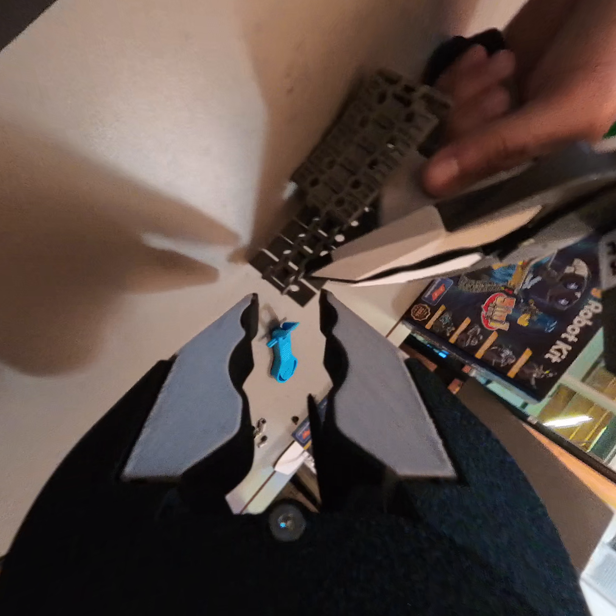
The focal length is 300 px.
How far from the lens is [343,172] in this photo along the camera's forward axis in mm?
152

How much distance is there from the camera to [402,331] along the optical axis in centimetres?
62.8

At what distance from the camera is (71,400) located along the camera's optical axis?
0.403ft

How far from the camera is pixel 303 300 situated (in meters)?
0.156

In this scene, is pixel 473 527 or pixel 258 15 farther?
pixel 258 15

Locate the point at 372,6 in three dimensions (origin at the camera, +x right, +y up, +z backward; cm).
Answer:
(2.7, 12.7, -14.0)

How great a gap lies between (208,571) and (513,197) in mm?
149

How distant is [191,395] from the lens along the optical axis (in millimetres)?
78

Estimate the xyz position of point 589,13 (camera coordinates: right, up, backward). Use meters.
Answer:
(0.115, 0.121, -0.142)

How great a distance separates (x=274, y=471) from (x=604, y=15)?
1.789 ft

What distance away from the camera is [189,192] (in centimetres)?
11.7

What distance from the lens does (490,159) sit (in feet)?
0.463

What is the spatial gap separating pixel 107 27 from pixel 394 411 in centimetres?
12.0

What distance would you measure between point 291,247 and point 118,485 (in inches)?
5.04

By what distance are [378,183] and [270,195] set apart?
51 millimetres

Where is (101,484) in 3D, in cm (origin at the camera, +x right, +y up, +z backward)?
(-4.2, -3.6, -5.6)

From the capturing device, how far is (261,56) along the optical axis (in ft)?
0.371

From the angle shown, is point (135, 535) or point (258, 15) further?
point (258, 15)

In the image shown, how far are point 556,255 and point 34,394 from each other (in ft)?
2.052

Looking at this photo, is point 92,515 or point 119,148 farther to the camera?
point 119,148

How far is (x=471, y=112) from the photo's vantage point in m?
0.160
